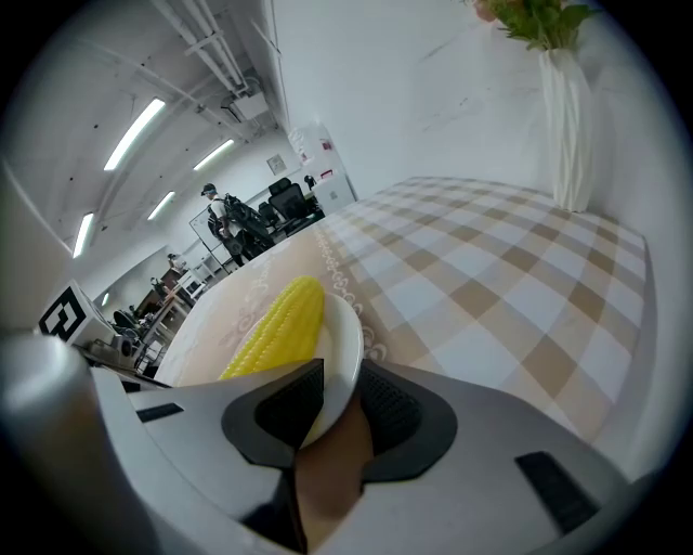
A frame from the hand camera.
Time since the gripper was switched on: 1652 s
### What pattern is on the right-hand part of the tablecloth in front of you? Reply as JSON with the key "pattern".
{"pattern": "checkered"}

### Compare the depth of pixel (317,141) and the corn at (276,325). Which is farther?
Pixel (317,141).

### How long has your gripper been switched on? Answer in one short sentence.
My gripper has been switched on for 1652 seconds.

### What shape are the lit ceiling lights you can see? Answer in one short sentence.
The ceiling lights are long, thin and straight-sided, like bars.

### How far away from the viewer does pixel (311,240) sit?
About 15.2 inches.

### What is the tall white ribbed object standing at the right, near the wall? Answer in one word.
Vase

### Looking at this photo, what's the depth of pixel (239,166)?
About 123.7 inches.

